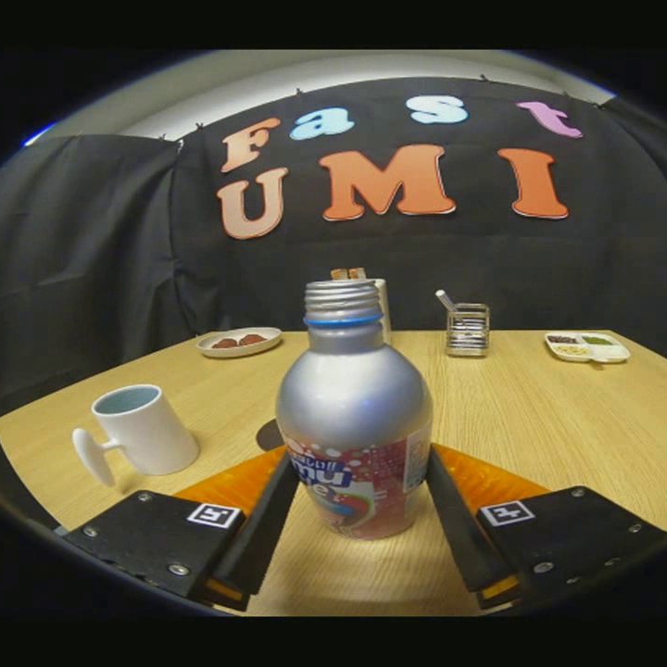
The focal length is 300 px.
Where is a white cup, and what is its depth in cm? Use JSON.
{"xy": [141, 431], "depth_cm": 21.2}
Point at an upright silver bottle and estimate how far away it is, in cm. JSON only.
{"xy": [354, 408], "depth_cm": 10.3}
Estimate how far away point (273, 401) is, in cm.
41.7
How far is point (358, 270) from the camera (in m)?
0.652
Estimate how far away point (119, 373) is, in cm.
56.2
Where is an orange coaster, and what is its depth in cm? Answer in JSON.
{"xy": [484, 477], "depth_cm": 10.8}
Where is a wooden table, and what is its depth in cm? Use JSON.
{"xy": [585, 417], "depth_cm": 26.7}
